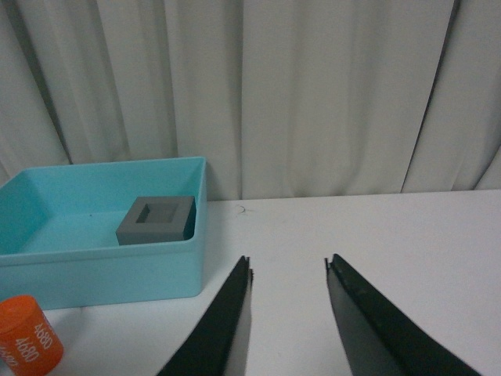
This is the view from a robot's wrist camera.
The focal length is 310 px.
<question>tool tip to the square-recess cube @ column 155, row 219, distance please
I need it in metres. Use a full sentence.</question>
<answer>The gap between the jaw tips and the square-recess cube @ column 155, row 219 is about 0.387 m.</answer>
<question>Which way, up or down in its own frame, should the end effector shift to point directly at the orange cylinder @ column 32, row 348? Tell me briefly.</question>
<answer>Go down.</answer>
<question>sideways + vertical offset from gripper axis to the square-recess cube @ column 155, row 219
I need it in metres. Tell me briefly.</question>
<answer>Move the gripper 0.149 m left and 0.195 m down.</answer>
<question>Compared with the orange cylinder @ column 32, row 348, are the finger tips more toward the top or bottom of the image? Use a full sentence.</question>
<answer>The finger tips are closer to the top edge than the orange cylinder @ column 32, row 348.</answer>
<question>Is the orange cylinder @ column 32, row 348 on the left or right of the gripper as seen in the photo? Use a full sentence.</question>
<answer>The orange cylinder @ column 32, row 348 lies to the gripper's left.</answer>
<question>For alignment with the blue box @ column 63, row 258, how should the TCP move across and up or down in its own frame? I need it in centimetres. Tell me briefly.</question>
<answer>It's 22.3 cm left and 17.3 cm down.</answer>
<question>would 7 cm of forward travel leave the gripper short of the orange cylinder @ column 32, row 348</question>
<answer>yep</answer>
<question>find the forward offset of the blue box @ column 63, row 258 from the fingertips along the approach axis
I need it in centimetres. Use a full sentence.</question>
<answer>To be level with the blue box @ column 63, row 258, the gripper must still advance 19.1 cm.</answer>
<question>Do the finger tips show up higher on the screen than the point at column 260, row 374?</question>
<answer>Yep.</answer>
